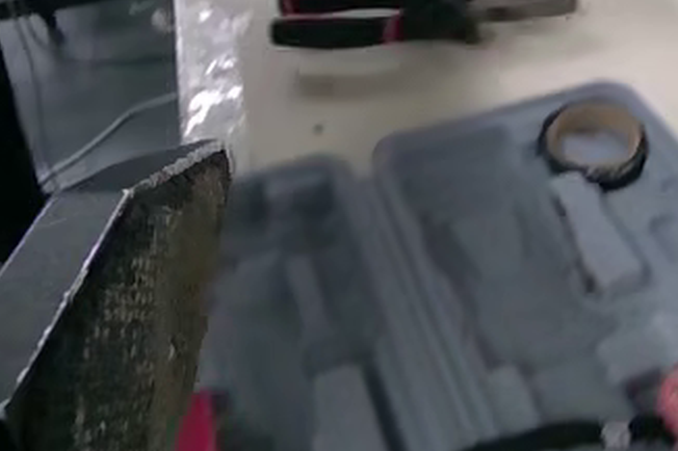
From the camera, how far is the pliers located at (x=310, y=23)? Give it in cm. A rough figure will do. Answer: Its depth is about 40 centimetres.
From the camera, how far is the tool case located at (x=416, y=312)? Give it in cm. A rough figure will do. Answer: Its depth is about 28 centimetres.
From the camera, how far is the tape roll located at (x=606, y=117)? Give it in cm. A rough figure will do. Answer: Its depth is about 35 centimetres.
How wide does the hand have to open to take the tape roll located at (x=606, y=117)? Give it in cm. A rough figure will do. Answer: 4 centimetres
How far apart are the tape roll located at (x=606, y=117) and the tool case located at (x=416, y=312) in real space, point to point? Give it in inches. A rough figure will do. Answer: Roughly 5 inches.
